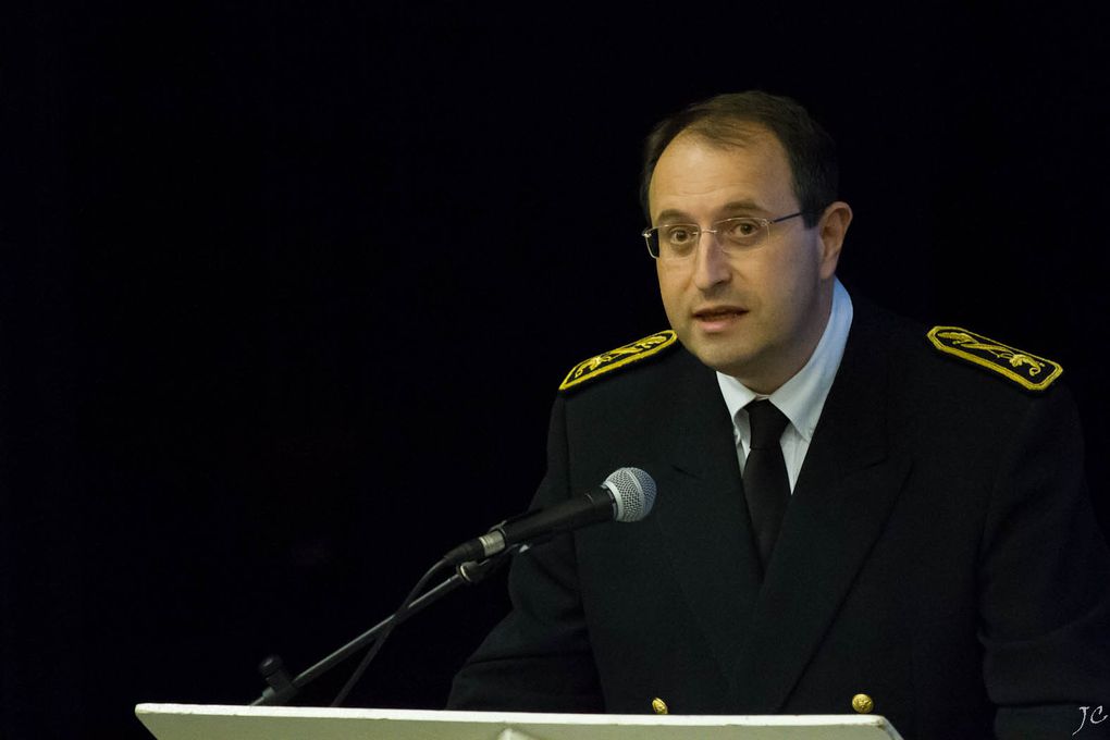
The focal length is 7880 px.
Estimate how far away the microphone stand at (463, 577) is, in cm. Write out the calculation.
Opposite edges: (257, 706), (505, 550)
Real size across the line of sight ~ 26.5 cm
Apparent size = sqrt((505 - 257)**2 + (706 - 550)**2) = 293 px
Distance = focal length * real size / apparent size = 7880 * 26.5 / 293 = 712.7 cm
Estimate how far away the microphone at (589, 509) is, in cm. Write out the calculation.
Opposite edges: (444, 556), (654, 503)
Real size across the line of sight ~ 19.6 cm
Apparent size = sqrt((654 - 444)**2 + (556 - 503)**2) = 217 px
Distance = focal length * real size / apparent size = 7880 * 19.6 / 217 = 711.7 cm
